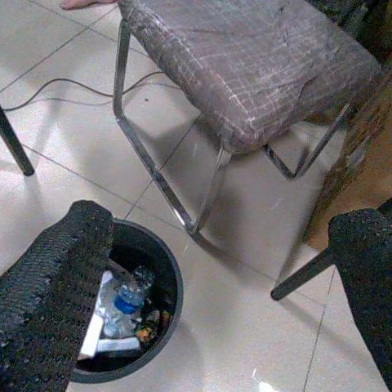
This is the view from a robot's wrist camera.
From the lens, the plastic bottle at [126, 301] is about 59.7 cm away.
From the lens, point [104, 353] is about 60.7 cm away.
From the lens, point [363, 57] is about 62.0 cm away.
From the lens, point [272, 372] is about 70.0 cm away.
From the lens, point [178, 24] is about 58.3 cm away.
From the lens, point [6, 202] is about 80.1 cm away.
